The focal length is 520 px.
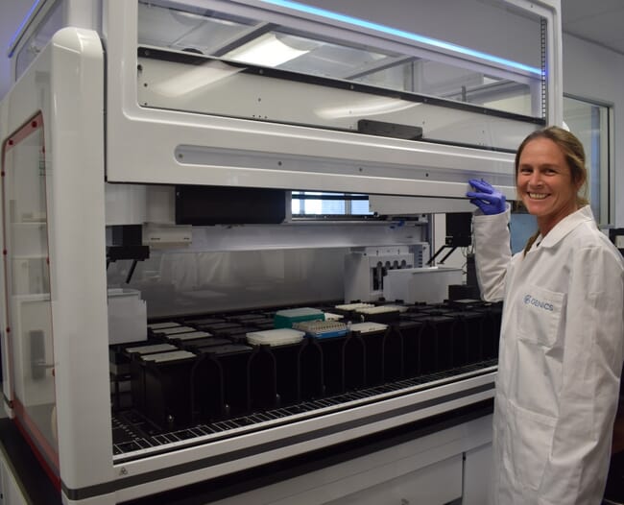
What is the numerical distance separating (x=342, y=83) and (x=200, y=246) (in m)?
0.80

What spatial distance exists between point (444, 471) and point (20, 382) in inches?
54.4

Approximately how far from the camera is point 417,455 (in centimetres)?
165

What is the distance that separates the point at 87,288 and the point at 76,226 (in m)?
0.12

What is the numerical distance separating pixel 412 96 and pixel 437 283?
3.03ft

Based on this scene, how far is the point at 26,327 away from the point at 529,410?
1.42m

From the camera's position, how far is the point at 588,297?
1.32 meters

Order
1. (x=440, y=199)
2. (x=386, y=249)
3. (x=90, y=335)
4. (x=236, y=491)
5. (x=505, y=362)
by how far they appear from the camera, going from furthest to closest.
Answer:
(x=386, y=249)
(x=440, y=199)
(x=505, y=362)
(x=236, y=491)
(x=90, y=335)

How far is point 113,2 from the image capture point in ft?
3.51

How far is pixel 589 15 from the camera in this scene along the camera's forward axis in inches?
154

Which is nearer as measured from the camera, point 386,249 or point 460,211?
point 460,211

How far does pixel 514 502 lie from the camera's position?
1.48 m

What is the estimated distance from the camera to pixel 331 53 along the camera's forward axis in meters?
1.99

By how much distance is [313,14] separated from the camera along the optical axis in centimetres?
146

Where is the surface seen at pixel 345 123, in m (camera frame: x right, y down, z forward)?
(0.10, -0.38, 1.55)

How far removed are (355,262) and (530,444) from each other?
128 centimetres

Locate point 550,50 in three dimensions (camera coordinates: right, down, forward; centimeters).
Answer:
(95, -80, 208)

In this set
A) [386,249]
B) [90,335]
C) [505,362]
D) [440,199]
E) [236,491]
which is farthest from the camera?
[386,249]

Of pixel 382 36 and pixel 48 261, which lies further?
pixel 382 36

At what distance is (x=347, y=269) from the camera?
2.60 m

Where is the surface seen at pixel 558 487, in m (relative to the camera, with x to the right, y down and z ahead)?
(0.62, 0.59, 1.32)

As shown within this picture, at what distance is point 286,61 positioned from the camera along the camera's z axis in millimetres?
1839

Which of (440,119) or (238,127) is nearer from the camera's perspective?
(238,127)
